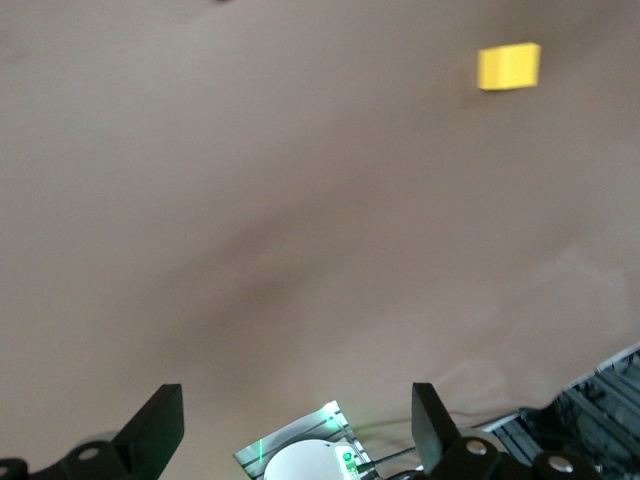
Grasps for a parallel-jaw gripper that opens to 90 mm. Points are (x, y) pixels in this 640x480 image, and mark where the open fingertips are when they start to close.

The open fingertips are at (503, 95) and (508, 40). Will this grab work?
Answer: Yes

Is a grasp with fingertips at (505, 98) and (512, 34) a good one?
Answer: Yes

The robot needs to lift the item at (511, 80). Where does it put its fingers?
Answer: [[504, 101], [507, 32]]

